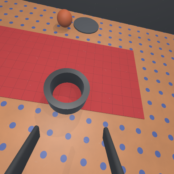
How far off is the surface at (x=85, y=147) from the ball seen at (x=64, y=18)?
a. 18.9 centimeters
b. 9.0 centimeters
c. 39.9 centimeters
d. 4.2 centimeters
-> c
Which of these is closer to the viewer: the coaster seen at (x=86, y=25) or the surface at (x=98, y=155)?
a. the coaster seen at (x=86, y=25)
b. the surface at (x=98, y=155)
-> b
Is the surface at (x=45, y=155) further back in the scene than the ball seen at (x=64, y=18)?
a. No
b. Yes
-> a
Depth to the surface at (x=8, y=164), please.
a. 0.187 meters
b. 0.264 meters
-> a
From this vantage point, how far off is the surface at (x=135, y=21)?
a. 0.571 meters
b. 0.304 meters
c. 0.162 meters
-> a
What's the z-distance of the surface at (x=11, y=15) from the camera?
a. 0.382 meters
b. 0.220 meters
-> a
